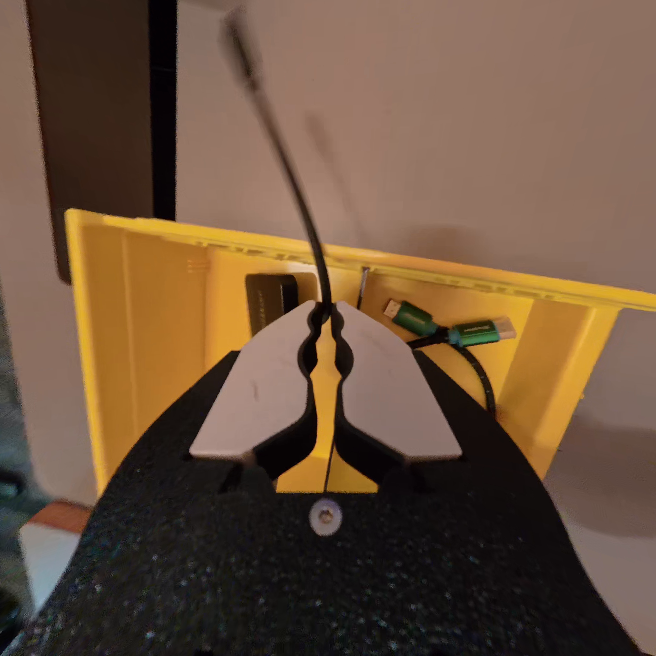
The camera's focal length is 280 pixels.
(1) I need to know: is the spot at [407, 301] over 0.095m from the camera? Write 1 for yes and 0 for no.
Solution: 1
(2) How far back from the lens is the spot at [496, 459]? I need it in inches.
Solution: 2.4
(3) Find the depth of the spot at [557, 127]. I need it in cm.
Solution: 18.0
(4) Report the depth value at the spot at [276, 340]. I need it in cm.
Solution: 9.9
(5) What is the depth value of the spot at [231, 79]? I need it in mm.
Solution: 196
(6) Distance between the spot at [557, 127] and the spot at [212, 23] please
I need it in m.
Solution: 0.242
